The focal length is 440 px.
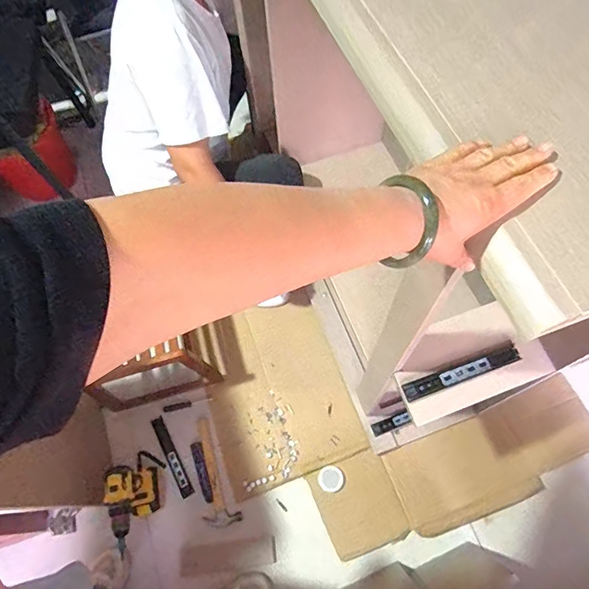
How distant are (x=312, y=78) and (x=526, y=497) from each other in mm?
1206

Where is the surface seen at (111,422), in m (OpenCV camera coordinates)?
(-0.532, 0.374, 1.289)

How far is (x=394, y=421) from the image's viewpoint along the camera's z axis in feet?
4.083

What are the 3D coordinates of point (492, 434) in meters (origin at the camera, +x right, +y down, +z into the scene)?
(0.577, 0.409, 1.288)

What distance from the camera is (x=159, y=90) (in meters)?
0.977

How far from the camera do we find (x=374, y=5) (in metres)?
1.024

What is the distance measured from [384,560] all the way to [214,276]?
46.74 inches

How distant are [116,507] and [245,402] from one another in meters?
0.437

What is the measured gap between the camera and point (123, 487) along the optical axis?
1011 mm

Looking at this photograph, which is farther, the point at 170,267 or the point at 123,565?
the point at 123,565

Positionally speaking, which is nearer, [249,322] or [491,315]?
[491,315]

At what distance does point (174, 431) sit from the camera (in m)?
1.279

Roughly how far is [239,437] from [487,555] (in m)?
0.683

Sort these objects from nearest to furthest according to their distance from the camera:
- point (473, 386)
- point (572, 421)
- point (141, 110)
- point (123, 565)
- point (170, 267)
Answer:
point (170, 267) < point (473, 386) < point (141, 110) < point (123, 565) < point (572, 421)

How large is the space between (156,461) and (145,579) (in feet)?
0.925

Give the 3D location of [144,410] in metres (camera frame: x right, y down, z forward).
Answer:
(-0.441, 0.341, 1.298)

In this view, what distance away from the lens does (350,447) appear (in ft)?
4.108

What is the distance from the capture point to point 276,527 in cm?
119.1

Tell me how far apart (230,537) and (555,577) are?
0.930 m

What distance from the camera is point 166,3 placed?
0.883 metres

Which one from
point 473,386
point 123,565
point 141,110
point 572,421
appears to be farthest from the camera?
point 572,421

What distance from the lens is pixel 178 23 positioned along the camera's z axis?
88.9 cm

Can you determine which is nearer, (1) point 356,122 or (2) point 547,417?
(1) point 356,122
